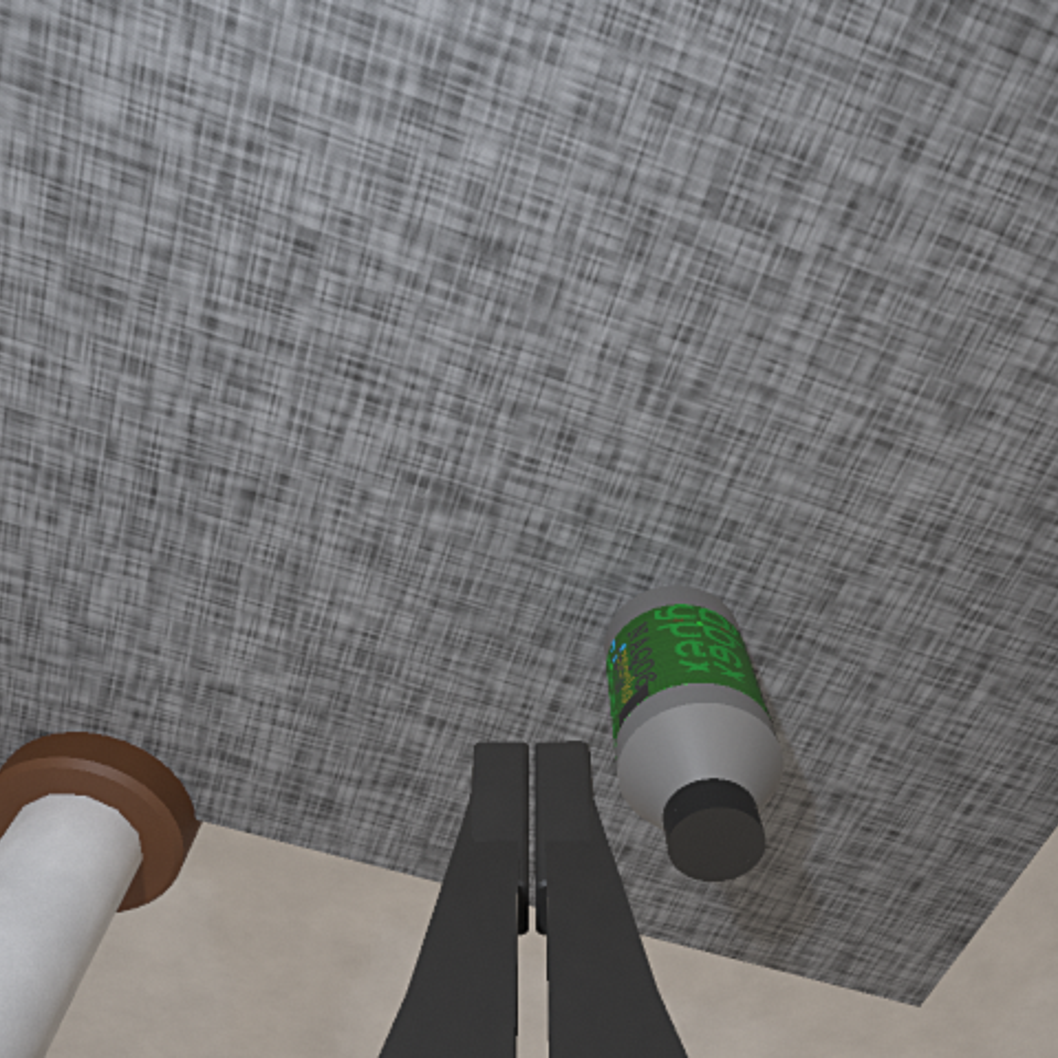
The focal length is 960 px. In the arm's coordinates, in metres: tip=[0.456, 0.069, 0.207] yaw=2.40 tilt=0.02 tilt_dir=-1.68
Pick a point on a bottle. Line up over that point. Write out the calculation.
Bottle: at (691, 730)
Where the gripper would land: (538, 393)
Gap right in the picture ≈ 0.049 m
Gap up in the picture ≈ -0.086 m
Picture right, in the arm's axes = (cos(yaw), sin(yaw)) = (cos(2.40), sin(2.40)) = (-0.737, 0.675)
Picture up, in the arm's axes = (-sin(yaw), cos(yaw)) = (-0.675, -0.737)
Move = gap right × picture right + gap up × picture up = 0.049 × (-0.737, 0.675) + (-0.086) × (-0.675, -0.737) = (0.022, 0.096) m
New position = tip + move = (0.456, 0.069) + (0.022, 0.096) = (0.478, 0.165) m
Distance to move = √(0.022² + 0.096²) = 0.098 m
Lined up to begin with (within 0.02 m)? 0.098 ≥ 0.02, so no
